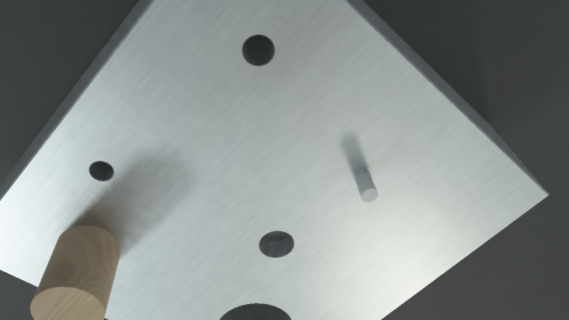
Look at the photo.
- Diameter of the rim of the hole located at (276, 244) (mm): 12
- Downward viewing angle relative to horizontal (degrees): 57
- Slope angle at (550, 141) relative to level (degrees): 0
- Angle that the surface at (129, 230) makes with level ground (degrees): 0
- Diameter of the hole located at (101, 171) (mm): 8
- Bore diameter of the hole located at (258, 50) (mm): 9
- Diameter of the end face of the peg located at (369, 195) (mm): 5
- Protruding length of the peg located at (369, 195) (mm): 11
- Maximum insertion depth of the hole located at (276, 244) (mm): 9
